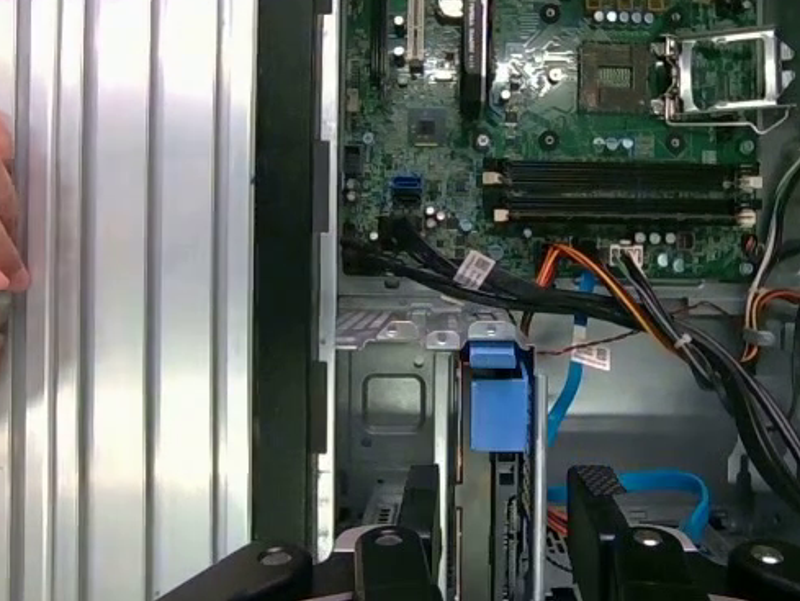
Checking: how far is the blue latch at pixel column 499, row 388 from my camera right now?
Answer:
23.8 cm
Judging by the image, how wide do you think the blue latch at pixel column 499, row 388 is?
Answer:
2.1 cm
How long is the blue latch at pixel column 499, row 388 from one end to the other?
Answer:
4.0 cm
